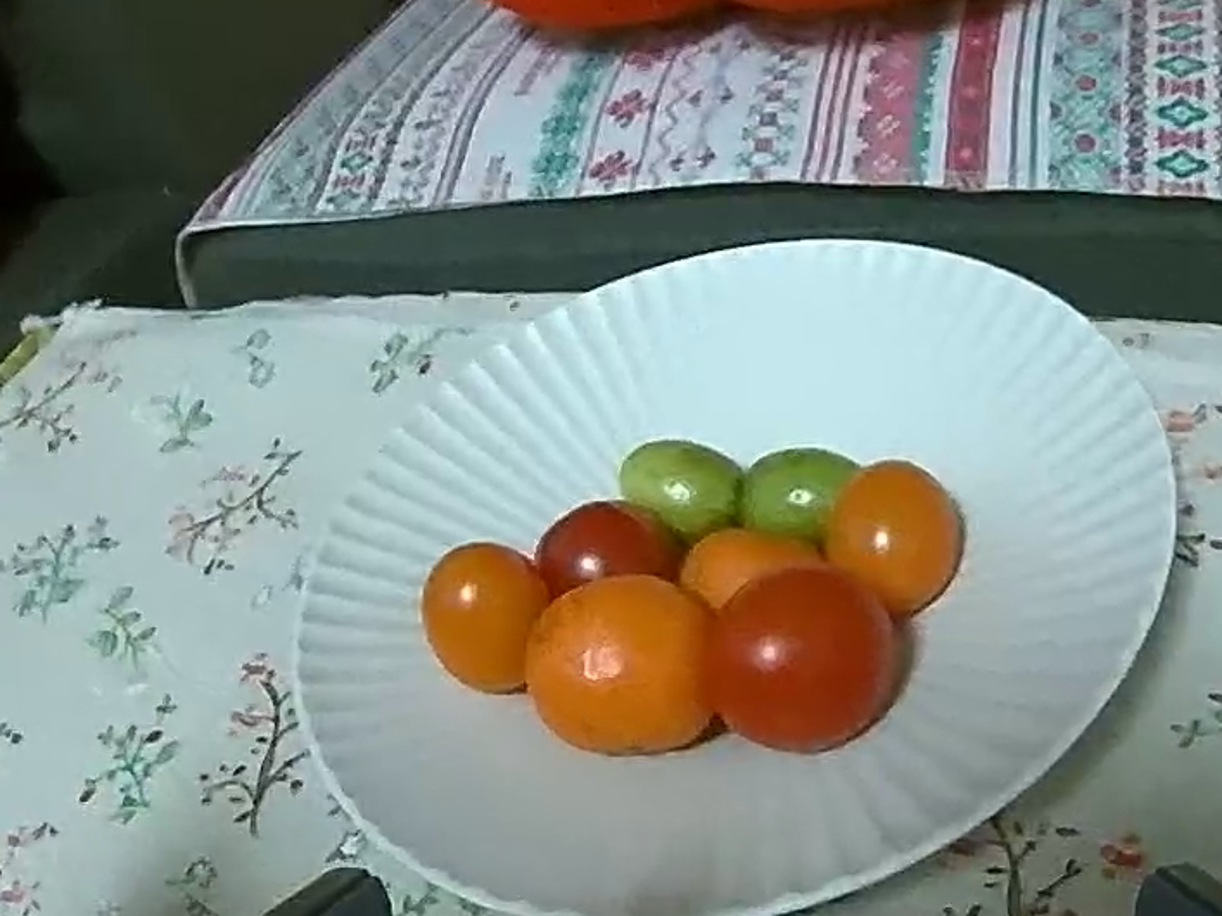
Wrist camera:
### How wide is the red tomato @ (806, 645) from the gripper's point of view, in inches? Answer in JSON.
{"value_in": 1.6}

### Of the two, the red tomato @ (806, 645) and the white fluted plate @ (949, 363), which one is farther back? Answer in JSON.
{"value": "white fluted plate"}

